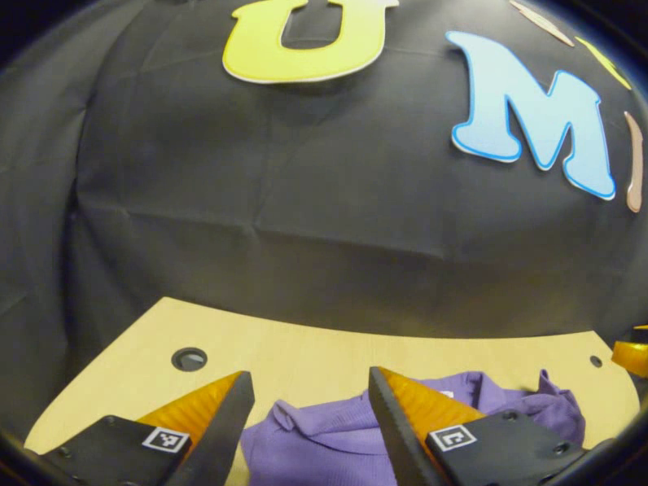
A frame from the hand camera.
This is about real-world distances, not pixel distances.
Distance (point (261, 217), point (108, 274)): 0.588 m
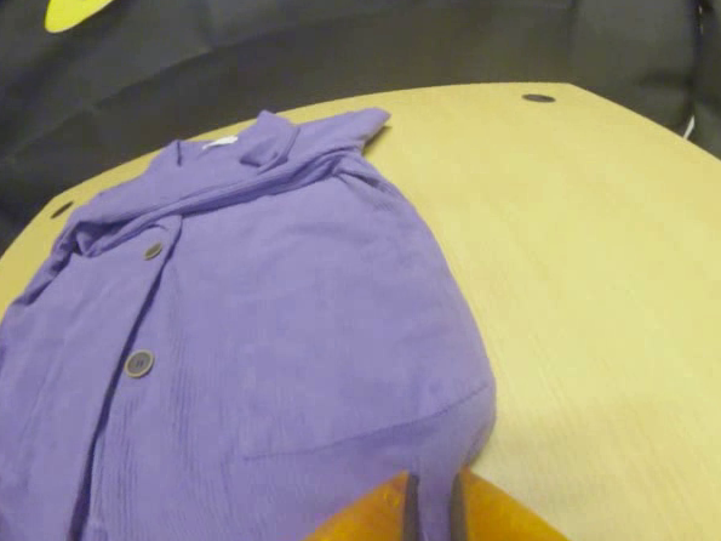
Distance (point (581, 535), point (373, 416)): 0.106 m
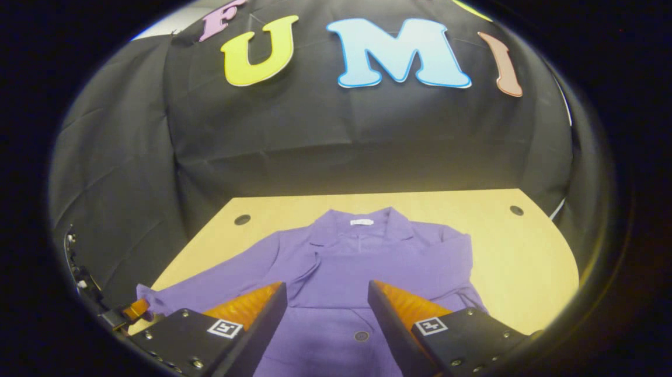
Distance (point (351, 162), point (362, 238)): 0.256 m
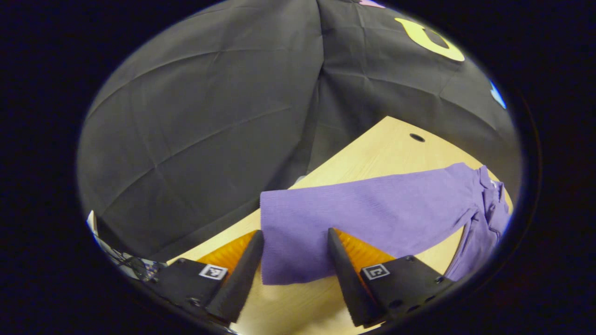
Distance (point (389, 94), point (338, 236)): 0.767 m
